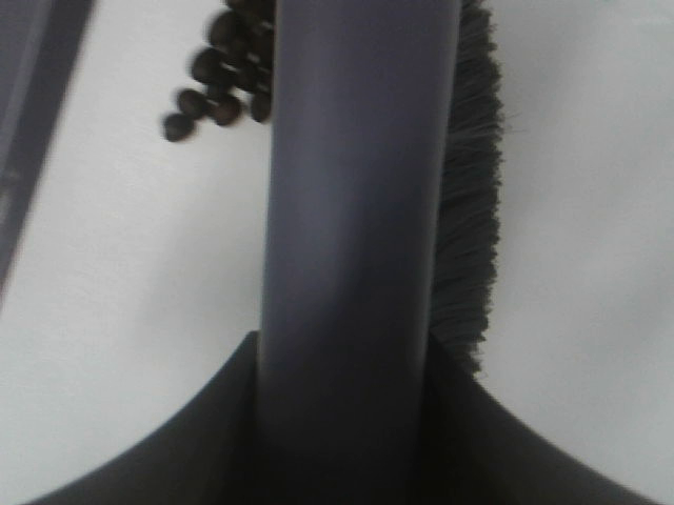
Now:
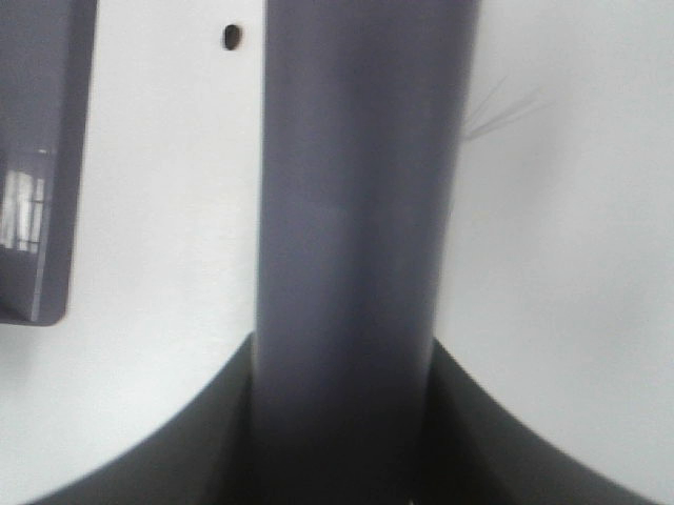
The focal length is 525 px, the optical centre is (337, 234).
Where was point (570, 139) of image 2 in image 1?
[560, 393]
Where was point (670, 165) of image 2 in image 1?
[641, 449]
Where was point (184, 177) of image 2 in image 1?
[90, 283]
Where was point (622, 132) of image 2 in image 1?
[614, 403]
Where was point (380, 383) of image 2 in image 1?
moved
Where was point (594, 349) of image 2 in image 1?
out of view
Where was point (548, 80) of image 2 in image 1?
[566, 325]
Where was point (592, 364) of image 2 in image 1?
out of view
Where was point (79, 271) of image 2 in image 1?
out of view
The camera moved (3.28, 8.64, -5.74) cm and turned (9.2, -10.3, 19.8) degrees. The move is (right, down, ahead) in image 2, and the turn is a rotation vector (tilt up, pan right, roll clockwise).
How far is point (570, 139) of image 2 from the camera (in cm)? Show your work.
Same point in image 1: (560, 393)
Lens distortion: small
Corrected for the turn = (560, 393) rotated by (-9.2, 10.3, -19.8) degrees = (763, 393)
Shift in y = 393 − 139 = 254 px
Pixels from centre = 393 − 234 = 159 px
Depth = (focal length × move down − pixels from centre × move ahead) ÷ shift = (525 × 8.64 − 159 × (-5.74)) ÷ 254 = (4536 − (-912.66)) ÷ 254 = 5448.66 ÷ 254 = 21.5 cm
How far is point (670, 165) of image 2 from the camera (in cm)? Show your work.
Same point in image 1: (641, 449)
Lens distortion: small
Corrected for the turn = (641, 449) rotated by (-9.2, 10.3, -19.8) degrees = (900, 430)
Shift in y = 430 − 165 = 265 px
Pixels from centre = 430 − 234 = 196 px
Depth = (focal length × move down − pixels from centre × move ahead) ÷ shift = (525 × 8.64 − 196 × (-5.74)) ÷ 265 = (4536 − (-1125.04)) ÷ 265 = 5661.04 ÷ 265 = 21.4 cm
